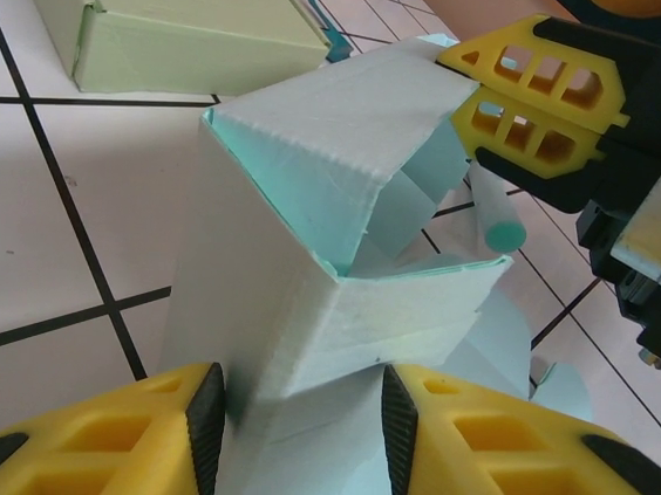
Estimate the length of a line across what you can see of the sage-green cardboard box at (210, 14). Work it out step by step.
Real size ≈ 15.4 cm
Endpoints: (40, 14), (307, 14)
Size in the image = 307 - 40 = 267 px
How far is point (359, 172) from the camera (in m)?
0.081
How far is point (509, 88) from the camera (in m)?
0.151
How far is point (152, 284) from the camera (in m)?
0.173
